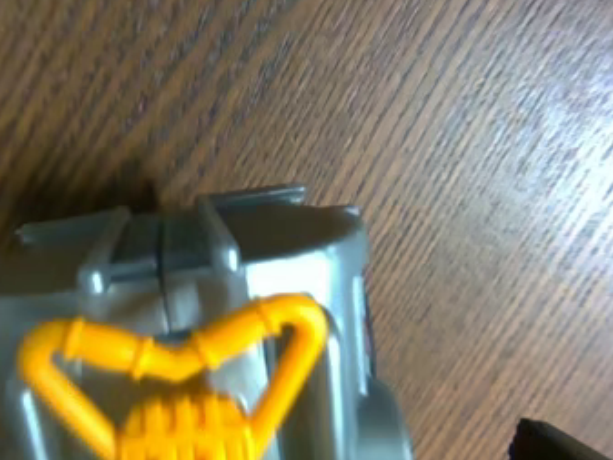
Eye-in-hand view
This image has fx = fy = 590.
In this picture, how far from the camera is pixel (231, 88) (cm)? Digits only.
11.7
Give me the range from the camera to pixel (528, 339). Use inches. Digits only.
5.6
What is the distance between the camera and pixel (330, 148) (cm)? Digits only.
12.3
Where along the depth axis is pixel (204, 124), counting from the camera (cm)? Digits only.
11.7
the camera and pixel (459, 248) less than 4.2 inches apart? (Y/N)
N
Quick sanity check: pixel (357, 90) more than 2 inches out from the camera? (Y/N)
Y
